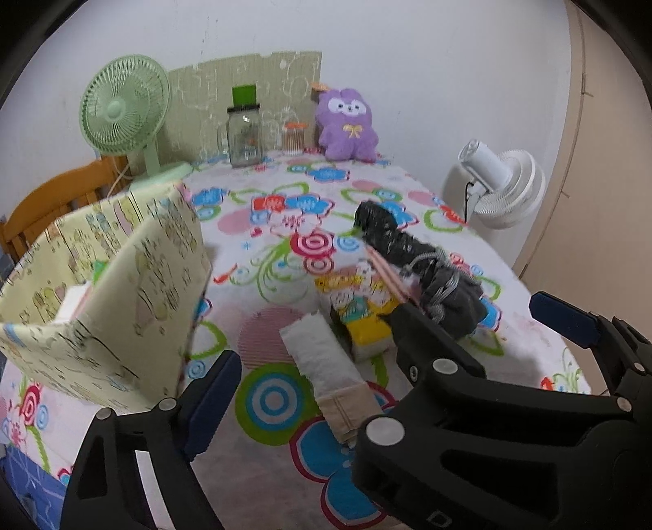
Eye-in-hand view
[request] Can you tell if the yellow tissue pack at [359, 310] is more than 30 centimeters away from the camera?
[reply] No.
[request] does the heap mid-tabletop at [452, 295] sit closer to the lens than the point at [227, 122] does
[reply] Yes.
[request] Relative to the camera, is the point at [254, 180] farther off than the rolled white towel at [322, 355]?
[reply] Yes.
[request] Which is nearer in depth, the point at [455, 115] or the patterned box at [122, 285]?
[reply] The patterned box at [122, 285], by the look of it.
